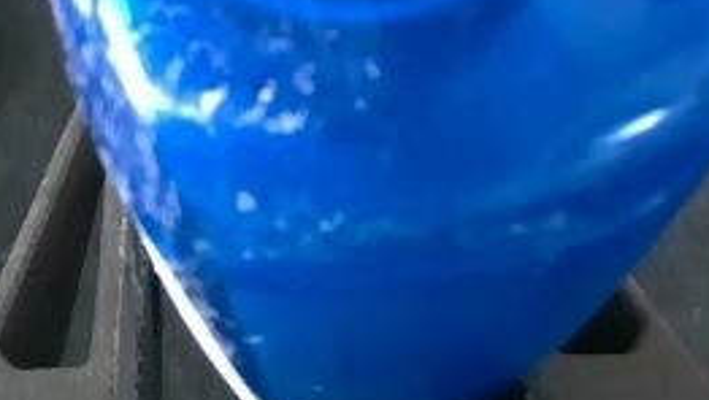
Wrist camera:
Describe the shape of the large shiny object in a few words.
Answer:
Curved, narrowing toward the bottom
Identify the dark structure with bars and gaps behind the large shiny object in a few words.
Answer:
A dark grate
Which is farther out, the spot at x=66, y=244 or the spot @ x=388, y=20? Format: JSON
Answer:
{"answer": "spot at x=66, y=244"}
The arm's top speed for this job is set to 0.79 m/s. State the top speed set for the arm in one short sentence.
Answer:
The arm's top speed is 0.79 m/s.
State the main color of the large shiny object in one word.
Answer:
Blue
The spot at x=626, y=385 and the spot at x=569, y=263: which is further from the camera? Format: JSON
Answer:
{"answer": "spot at x=626, y=385"}
